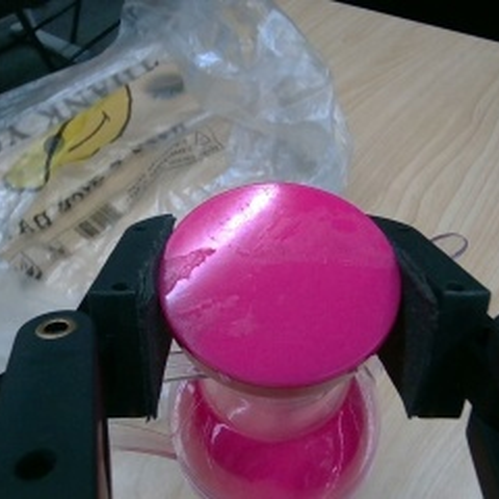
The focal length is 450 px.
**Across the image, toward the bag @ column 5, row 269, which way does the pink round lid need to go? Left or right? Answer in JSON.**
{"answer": "left"}

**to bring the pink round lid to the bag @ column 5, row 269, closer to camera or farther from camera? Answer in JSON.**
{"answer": "farther"}

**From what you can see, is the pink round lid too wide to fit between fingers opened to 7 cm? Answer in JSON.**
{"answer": false}

